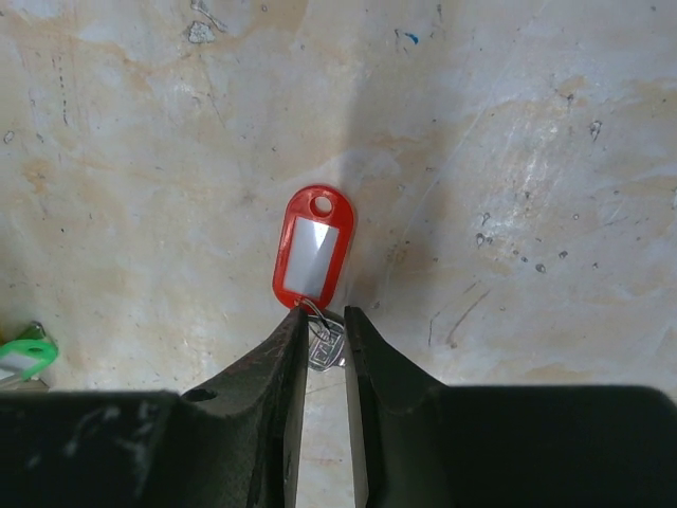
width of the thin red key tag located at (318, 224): 2.2 cm
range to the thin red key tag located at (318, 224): 13.3 cm
